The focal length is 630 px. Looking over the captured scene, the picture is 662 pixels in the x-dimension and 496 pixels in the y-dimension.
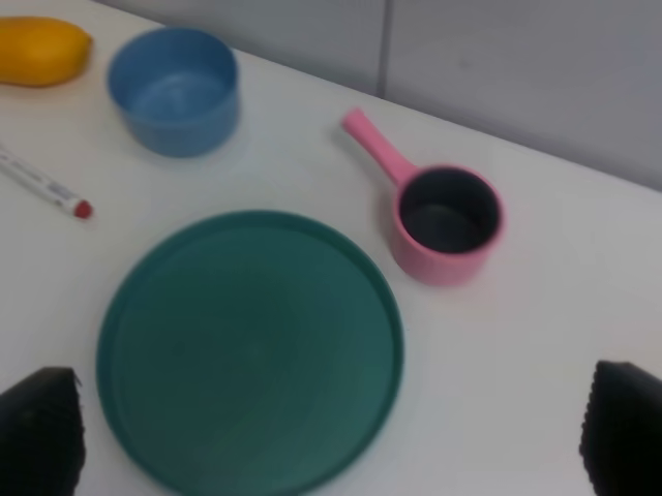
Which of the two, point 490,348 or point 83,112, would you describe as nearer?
point 490,348

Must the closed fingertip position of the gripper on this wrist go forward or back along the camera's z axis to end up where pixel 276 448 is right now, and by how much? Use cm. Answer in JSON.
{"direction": "forward", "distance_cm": 33.0}

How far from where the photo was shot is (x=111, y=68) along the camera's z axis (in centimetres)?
56.6

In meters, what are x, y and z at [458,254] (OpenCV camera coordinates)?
(0.093, 0.005, 0.467)

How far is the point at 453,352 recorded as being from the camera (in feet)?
1.637

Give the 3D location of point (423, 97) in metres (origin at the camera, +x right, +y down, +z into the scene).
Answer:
(0.086, -0.145, 0.606)

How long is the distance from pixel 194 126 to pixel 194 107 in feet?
0.232

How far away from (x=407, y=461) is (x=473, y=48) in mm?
337

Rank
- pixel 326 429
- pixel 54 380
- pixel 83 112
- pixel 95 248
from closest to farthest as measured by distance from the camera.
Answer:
pixel 54 380 → pixel 326 429 → pixel 95 248 → pixel 83 112

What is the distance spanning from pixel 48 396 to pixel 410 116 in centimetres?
55.2

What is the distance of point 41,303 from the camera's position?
19.55 inches

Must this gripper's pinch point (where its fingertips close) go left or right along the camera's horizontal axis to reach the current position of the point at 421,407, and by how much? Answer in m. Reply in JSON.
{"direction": "right", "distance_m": 0.064}

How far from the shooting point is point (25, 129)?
1.893 feet

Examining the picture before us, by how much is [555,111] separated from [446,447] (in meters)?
0.300

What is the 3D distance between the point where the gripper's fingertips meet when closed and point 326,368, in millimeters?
366

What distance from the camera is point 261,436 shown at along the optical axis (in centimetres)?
45.4

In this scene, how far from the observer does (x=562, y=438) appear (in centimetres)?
47.0

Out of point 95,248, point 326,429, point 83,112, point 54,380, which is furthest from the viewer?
point 83,112

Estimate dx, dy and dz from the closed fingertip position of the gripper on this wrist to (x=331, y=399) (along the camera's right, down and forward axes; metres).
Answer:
(-0.004, 0.083, 0.349)

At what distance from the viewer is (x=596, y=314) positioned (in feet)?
1.719

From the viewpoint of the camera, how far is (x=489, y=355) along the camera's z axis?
49.9cm

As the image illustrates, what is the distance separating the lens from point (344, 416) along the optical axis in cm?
46.2

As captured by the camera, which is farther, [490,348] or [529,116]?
[529,116]

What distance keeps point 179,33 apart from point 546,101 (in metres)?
0.342

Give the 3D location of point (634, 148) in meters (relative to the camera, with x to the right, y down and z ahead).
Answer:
(0.259, -0.086, 0.547)

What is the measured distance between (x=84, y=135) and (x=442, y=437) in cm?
40.6

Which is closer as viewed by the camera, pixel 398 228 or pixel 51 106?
pixel 398 228
